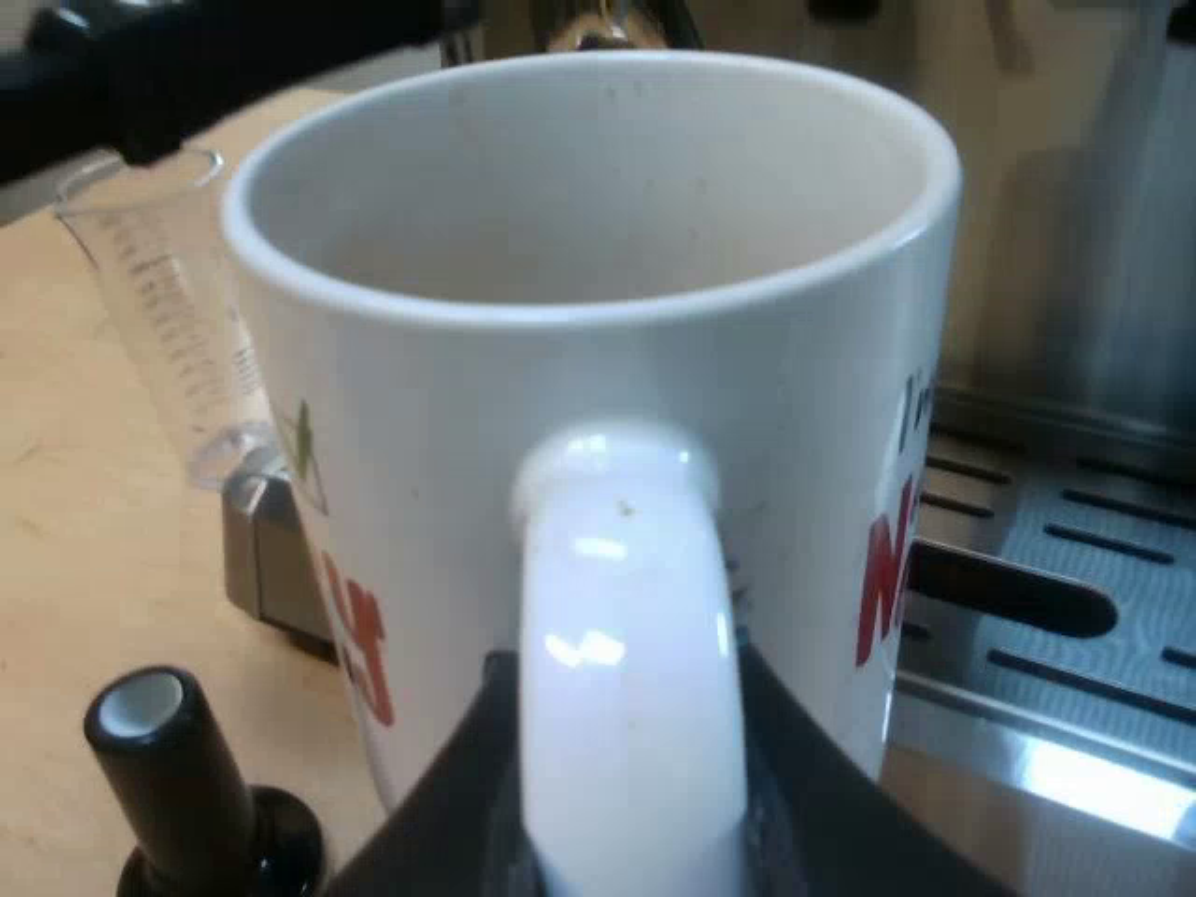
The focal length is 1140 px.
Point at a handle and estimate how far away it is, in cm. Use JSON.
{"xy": [632, 774], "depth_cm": 8.2}
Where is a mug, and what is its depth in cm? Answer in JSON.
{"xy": [516, 284], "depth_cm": 18.1}
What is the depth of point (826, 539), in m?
0.134
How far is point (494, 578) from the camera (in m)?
0.124
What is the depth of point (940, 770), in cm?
24.4
